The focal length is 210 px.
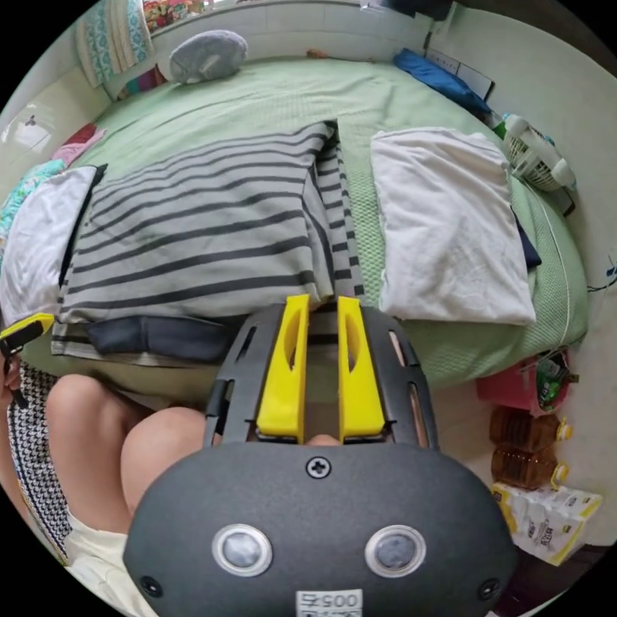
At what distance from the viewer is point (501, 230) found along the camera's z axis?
24.6cm

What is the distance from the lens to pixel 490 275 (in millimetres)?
229

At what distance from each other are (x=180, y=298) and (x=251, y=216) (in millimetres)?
134

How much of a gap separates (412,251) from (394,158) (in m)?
0.18

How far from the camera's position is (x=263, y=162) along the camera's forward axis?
27.4 cm

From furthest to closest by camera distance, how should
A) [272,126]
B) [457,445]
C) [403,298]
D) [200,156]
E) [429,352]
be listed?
[457,445] > [272,126] > [200,156] > [429,352] > [403,298]

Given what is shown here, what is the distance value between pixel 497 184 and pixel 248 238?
43.3cm

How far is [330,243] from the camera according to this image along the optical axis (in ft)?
0.85

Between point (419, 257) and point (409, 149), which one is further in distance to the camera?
point (409, 149)

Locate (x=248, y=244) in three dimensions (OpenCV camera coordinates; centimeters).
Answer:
(-7.4, -7.7, 24.6)

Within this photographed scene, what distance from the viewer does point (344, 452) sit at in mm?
47

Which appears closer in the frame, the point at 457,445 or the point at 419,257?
the point at 419,257

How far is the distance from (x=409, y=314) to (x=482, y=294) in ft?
0.41

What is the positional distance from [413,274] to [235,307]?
203mm

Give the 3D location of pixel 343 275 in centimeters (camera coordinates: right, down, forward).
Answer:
(4.1, -4.0, 24.9)

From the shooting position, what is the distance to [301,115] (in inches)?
15.33

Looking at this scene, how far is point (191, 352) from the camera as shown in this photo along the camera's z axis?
0.759 feet

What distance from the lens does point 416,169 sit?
0.839 feet

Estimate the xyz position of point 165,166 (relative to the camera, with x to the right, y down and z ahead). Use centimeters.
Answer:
(-31.3, -29.7, 33.8)

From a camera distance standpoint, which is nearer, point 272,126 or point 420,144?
point 420,144

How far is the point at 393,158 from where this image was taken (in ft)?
0.91

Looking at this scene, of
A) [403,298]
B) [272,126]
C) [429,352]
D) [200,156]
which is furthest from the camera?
[272,126]

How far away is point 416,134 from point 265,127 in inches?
12.75
